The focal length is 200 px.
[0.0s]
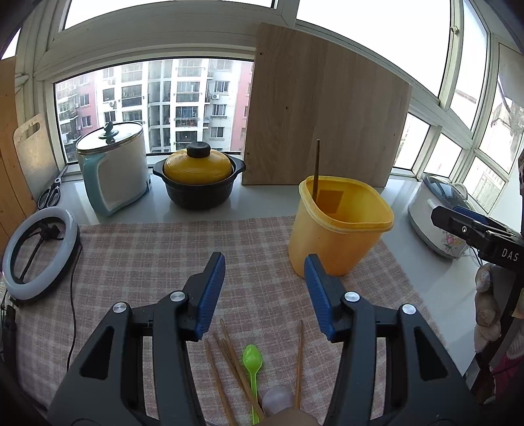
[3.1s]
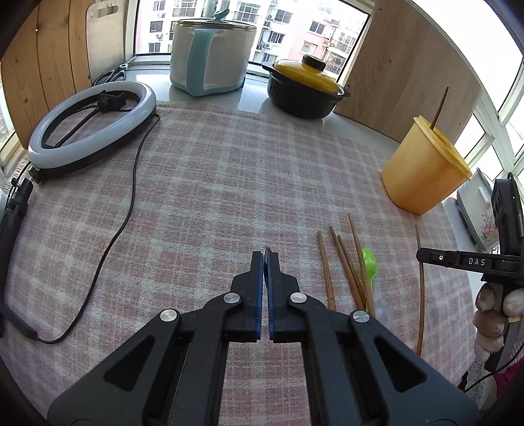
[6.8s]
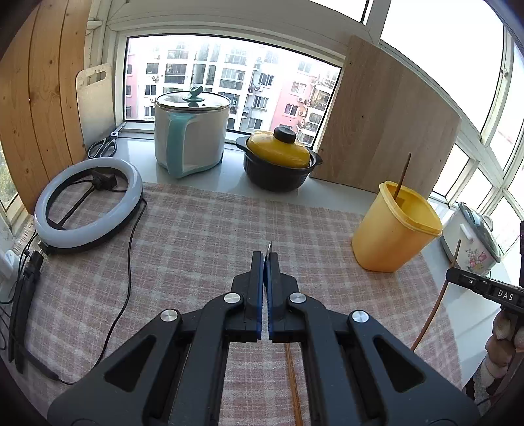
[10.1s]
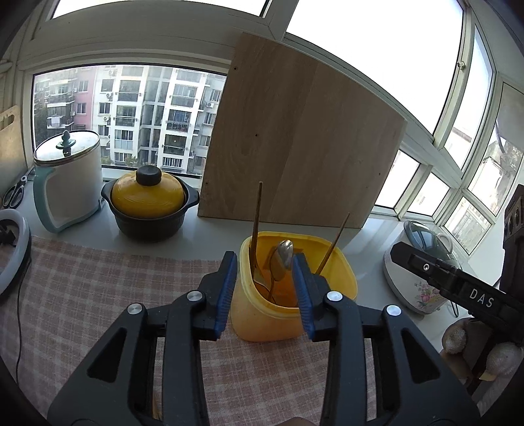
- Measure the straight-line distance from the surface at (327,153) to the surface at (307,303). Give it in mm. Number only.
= 451
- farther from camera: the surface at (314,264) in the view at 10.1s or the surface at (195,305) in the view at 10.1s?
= surface at (314,264) in the view at 10.1s
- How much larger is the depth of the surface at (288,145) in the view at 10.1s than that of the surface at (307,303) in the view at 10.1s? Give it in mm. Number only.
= 352
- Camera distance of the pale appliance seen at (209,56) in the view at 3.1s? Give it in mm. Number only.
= 262
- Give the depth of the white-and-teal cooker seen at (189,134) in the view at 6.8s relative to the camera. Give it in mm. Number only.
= 340
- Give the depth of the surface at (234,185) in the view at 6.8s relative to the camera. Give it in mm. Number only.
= 435
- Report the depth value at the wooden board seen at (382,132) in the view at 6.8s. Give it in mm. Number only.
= 470
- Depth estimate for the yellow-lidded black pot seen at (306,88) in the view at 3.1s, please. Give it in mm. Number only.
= 312
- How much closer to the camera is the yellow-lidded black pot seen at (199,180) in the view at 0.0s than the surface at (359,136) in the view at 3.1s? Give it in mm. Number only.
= 58
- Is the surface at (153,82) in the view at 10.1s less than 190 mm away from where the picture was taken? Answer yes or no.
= No.
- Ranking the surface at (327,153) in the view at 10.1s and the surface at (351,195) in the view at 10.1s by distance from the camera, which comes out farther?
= surface at (351,195) in the view at 10.1s
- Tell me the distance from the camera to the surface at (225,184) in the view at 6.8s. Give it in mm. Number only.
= 429
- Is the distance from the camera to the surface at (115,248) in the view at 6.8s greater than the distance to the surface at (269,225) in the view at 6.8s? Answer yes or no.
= No.
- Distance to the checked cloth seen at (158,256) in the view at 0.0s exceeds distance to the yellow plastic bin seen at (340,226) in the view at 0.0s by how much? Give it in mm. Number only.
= 77
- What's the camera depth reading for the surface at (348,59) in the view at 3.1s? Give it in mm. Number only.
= 409
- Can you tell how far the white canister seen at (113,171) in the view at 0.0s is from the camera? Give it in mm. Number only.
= 308
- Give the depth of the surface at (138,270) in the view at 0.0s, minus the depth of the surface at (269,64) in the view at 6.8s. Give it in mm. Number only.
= -185
